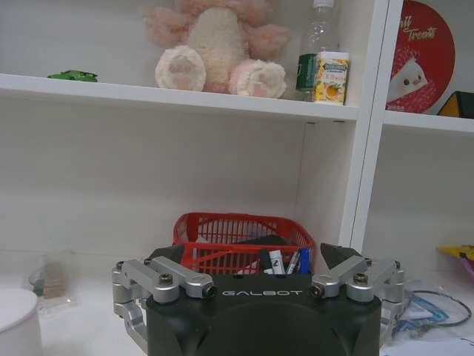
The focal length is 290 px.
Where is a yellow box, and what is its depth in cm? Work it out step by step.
Position in the image: (333, 63)
Edges: (316, 76), (346, 79)
Apparent span = √((346 − 316)² + (79 − 76)²) = 30 px
Real span ≈ 4.3 cm
Depth = focal length × real span ÷ apparent span = 290 × 4.3 ÷ 30 = 41.6 cm
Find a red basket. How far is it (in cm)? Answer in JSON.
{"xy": [218, 256], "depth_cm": 47.6}
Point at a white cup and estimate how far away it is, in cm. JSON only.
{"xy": [20, 334], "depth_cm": 30.1}
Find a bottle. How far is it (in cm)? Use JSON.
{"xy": [318, 40], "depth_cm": 47.1}
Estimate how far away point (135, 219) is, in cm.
64.4
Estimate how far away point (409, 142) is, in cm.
66.1
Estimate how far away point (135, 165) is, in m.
0.62
